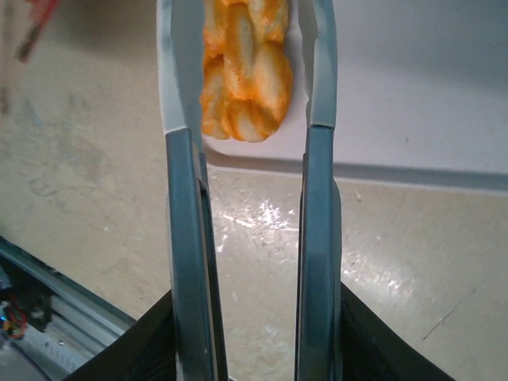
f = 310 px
(1) I'm aiming for the golden-orange knotted roll at (242, 75): left or right from here?
A. right
B. left
Solution: B
(2) How far must the jaws travel forward to reach the level of the golden-orange knotted roll at (242, 75)?
A. 6 centimeters
B. 13 centimeters
C. 4 centimeters
D. 9 centimeters
Solution: B
(3) Figure out if the end effector must move up or down in its own image frame to point at the golden-orange knotted roll at (242, 75).
A. up
B. down
Solution: A
